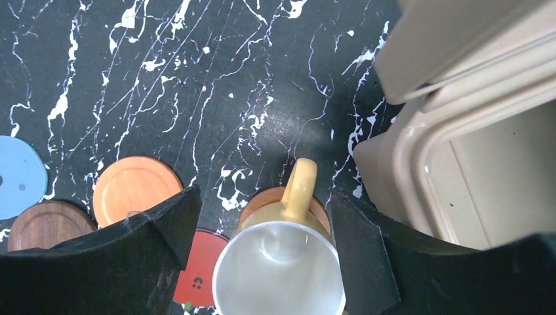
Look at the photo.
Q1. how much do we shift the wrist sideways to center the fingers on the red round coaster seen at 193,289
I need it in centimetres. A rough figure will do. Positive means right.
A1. -8

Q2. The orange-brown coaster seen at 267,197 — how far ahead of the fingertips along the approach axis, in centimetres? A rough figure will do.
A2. 6

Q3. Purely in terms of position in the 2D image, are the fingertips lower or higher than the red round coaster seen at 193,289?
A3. higher

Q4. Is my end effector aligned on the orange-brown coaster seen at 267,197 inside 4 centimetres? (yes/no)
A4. no

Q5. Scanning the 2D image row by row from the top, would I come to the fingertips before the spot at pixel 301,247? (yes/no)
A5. yes

